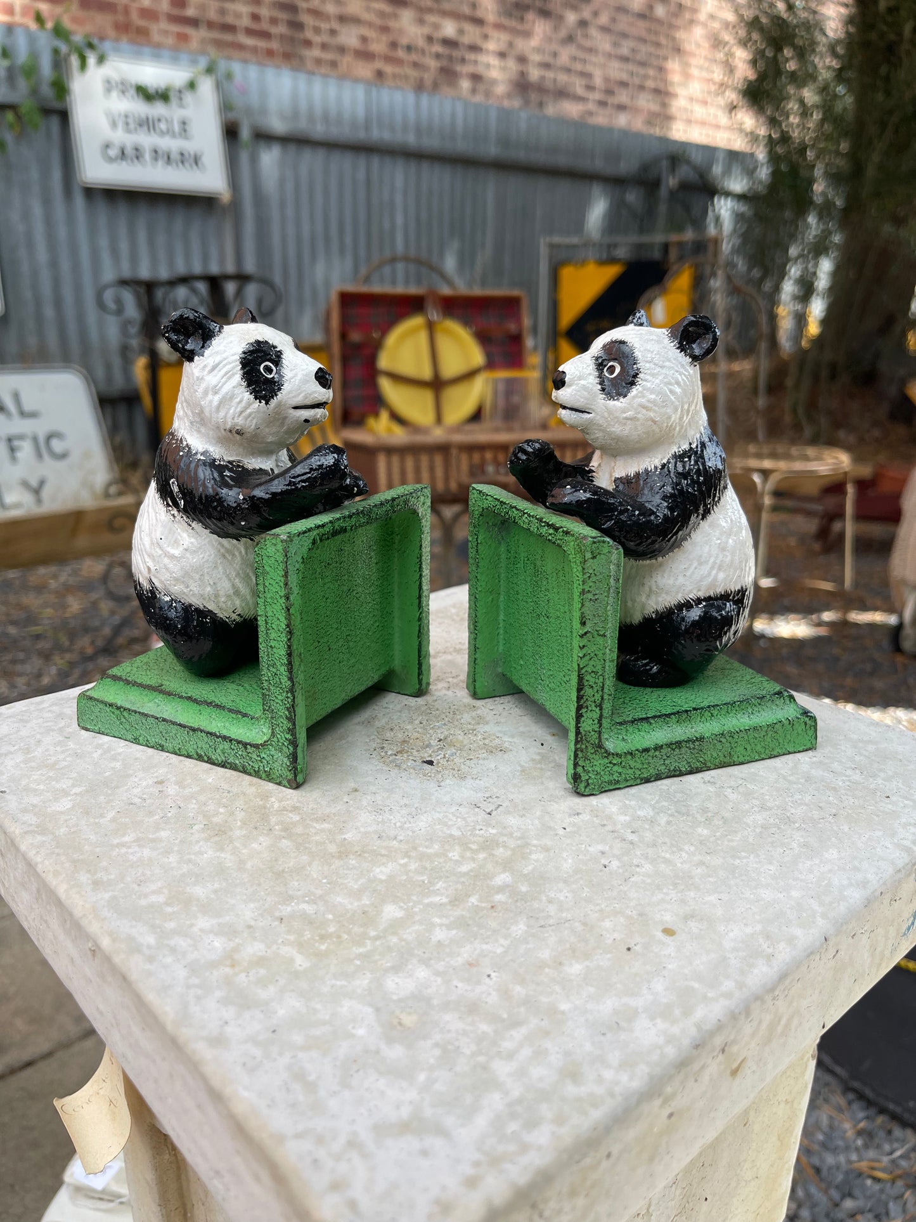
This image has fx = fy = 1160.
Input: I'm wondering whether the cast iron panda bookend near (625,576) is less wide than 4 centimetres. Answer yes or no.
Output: no
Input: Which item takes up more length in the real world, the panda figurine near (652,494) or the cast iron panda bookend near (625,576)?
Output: the cast iron panda bookend
